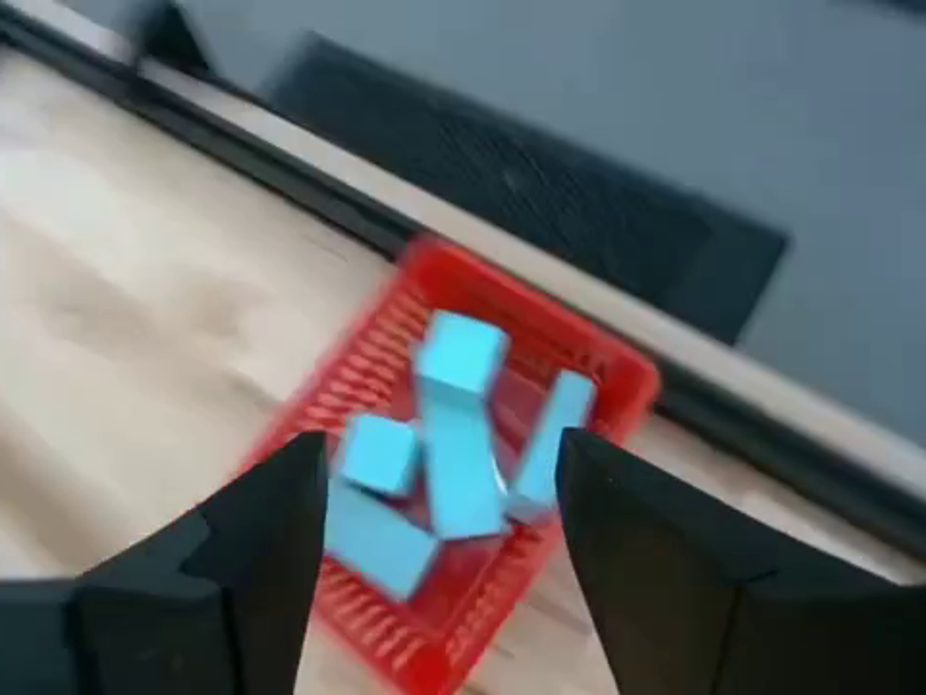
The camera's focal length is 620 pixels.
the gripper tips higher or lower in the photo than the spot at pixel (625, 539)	higher
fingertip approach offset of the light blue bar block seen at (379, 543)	115 mm
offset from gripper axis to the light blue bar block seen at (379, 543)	13 mm to the left, 106 mm down
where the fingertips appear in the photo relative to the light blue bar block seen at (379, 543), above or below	above
